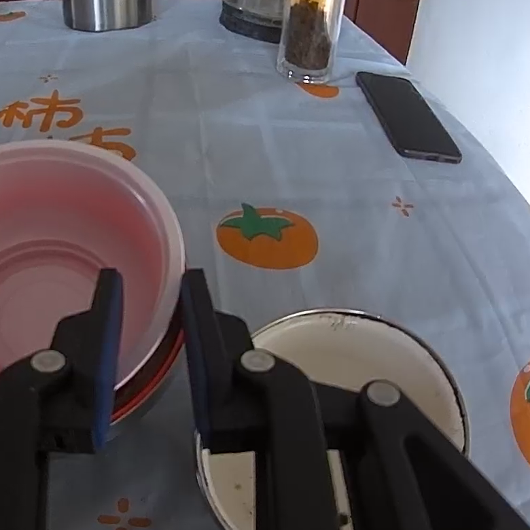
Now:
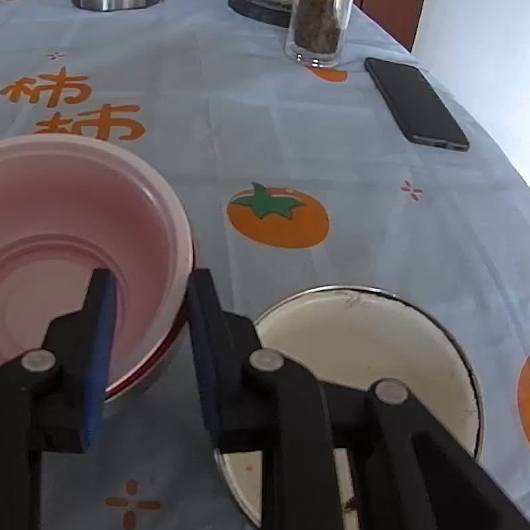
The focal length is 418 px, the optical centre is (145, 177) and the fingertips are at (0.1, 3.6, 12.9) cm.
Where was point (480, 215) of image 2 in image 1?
[472, 228]
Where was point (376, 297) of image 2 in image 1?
[360, 320]
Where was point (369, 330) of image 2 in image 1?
[354, 351]
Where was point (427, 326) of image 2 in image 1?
[412, 346]
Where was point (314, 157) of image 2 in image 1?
[305, 177]
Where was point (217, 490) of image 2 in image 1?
[207, 509]
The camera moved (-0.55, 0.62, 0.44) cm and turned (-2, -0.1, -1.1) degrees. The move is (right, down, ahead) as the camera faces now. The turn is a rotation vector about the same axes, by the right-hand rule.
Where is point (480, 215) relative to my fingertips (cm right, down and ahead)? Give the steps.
Match in image 1: (472, 228)
Lens distortion: too large to triangulate
Depth ≈ 23.5 cm
Right of the camera ≈ 24.9 cm
Down from the camera ≈ 2.8 cm
Offset = (right, down, depth) - fingertips = (24.9, 2.8, 23.5) - (0.1, 3.6, 12.9) = (24.8, -0.8, 10.6) cm
Between the fingers? no
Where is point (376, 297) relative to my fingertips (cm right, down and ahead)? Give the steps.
Match in image 1: (360, 320)
Lens distortion: too large to triangulate
Depth ≈ 14.3 cm
Right of the camera ≈ 9.2 cm
Down from the camera ≈ 4.8 cm
Offset = (right, down, depth) - fingertips = (9.2, 4.8, 14.3) - (0.1, 3.6, 12.9) = (9.1, 1.2, 1.4) cm
Between the fingers? no
